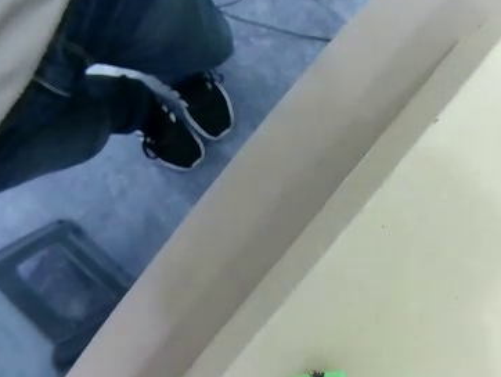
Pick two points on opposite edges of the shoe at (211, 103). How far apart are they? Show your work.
Real span ≈ 11.0 cm
Edge pixels: (184, 118), (227, 96)
Span in the image = √((227 - 184)² + (118 - 96)²) = 48 px
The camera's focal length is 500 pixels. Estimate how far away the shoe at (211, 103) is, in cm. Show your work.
Distance = focal length · real span / span in the image = 500 · 11.0 / 48 = 114.6 cm
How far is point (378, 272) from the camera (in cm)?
15.0
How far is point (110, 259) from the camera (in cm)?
120.8
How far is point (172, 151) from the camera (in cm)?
110.8
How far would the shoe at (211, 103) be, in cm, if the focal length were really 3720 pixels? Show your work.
Distance = focal length · real span / span in the image = 3720 · 11.0 / 48 = 852.5 cm
